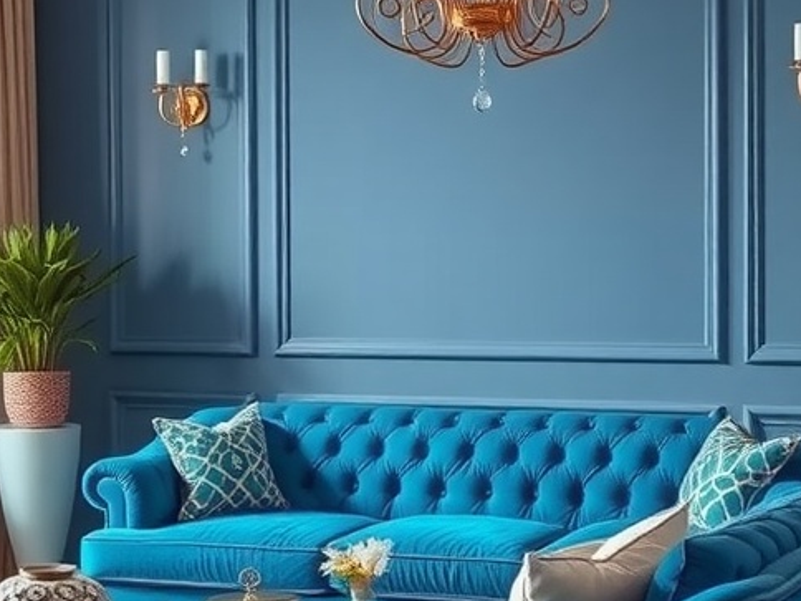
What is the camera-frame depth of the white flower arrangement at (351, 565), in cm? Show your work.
Opposite edges: (320, 565), (388, 564)
Physical size across the line of sight ~ 15.8 cm
Apparent size = sqrt((388 - 320)**2 + (565 - 564)**2) = 68 px
Focal length ~ 1880 px
Depth = focal length * physical size / apparent size = 1880 * 15.8 / 68 = 436.8 cm
